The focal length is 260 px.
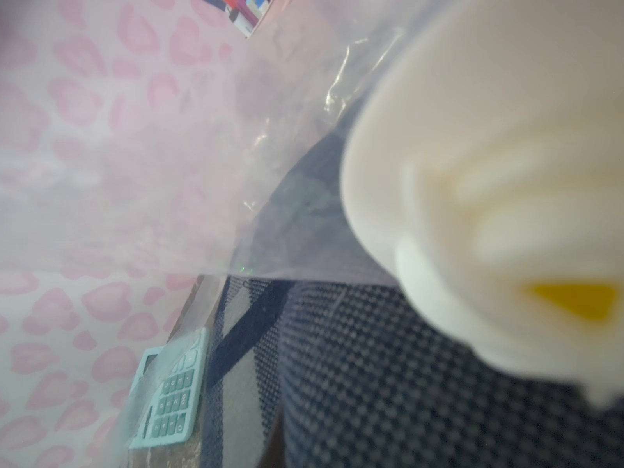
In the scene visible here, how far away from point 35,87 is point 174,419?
1.561 ft

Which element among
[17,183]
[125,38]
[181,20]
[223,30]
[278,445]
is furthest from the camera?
[223,30]

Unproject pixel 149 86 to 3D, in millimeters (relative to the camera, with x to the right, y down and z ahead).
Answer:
(-280, -237, 452)

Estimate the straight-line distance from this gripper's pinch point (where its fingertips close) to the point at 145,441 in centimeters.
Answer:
36.4

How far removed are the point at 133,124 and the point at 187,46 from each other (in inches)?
6.41

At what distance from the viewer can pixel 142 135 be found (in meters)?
0.46

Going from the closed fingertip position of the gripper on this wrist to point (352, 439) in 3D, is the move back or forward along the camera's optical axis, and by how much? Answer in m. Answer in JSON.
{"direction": "back", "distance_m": 0.039}

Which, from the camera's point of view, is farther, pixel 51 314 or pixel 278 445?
pixel 51 314

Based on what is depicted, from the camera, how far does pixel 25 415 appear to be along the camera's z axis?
445mm

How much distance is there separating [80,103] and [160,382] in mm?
414

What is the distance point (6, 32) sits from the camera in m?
0.36

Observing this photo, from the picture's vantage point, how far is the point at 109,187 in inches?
17.87

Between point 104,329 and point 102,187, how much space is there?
0.24 m

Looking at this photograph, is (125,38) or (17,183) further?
(125,38)

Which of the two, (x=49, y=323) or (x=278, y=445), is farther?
(x=49, y=323)

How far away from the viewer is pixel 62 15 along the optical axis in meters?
0.38

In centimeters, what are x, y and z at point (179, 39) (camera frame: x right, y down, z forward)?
(-23.3, -31.7, 45.9)

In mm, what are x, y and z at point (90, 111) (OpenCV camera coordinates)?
(-355, -183, 419)

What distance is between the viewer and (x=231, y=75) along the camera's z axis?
0.51 meters

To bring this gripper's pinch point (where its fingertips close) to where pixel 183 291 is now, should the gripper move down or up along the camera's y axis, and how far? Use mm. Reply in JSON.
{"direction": "down", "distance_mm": 59}

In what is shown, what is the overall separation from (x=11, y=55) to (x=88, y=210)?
0.21 meters

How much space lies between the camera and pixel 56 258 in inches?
17.08

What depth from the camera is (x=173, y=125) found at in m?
0.48

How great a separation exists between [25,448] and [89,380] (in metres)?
0.13

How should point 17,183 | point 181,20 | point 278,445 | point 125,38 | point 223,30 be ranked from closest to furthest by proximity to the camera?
point 278,445, point 17,183, point 125,38, point 181,20, point 223,30

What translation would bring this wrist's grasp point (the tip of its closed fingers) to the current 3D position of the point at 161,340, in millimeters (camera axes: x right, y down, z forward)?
(-307, 151, 437)

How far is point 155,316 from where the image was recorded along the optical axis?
51.9 centimetres
